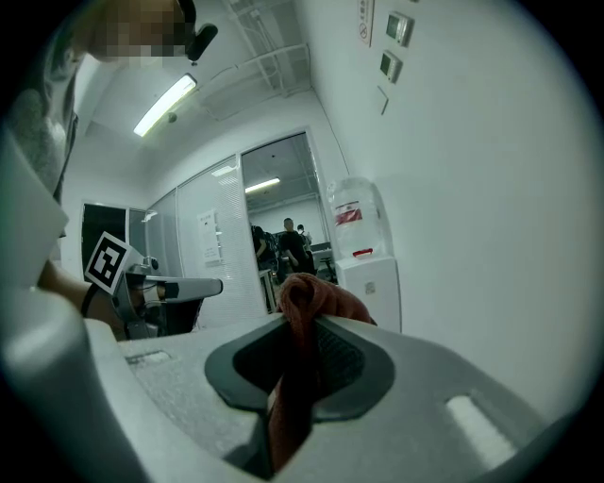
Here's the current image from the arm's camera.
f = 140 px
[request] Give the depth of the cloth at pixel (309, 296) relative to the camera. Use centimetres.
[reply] 10.1 centimetres
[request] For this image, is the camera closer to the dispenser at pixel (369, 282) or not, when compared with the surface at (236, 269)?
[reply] yes
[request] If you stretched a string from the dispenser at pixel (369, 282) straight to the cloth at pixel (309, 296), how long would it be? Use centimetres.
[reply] 65.3 centimetres
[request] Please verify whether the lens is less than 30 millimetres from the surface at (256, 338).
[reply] no
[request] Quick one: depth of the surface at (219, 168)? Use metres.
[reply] 1.702 metres
